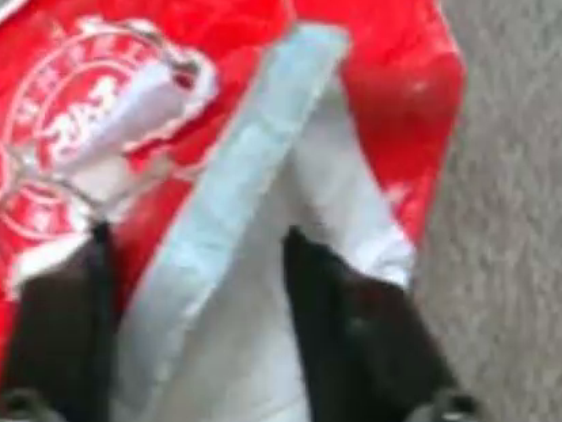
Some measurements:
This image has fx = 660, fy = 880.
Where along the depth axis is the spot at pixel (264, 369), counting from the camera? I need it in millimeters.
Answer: Approximately 132 millimeters
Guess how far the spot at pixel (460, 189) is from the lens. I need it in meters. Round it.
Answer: Approximately 0.16 meters
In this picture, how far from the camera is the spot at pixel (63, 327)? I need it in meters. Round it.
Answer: Approximately 0.10 meters
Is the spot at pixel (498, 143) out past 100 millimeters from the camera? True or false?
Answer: True
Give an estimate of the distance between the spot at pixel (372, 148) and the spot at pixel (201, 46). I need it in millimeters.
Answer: Approximately 37 millimeters
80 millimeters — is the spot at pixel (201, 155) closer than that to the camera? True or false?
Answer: False
